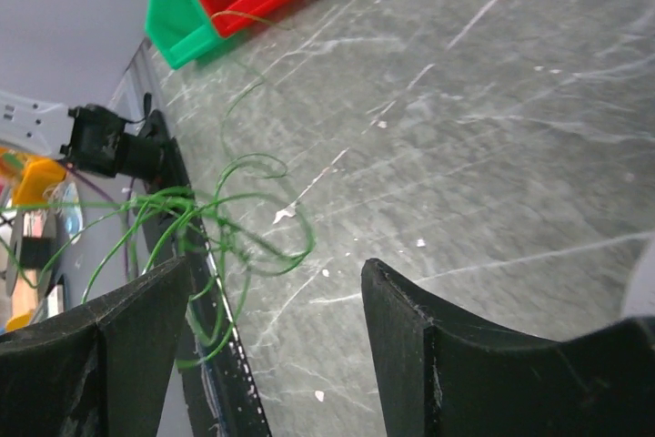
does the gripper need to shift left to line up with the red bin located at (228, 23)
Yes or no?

yes

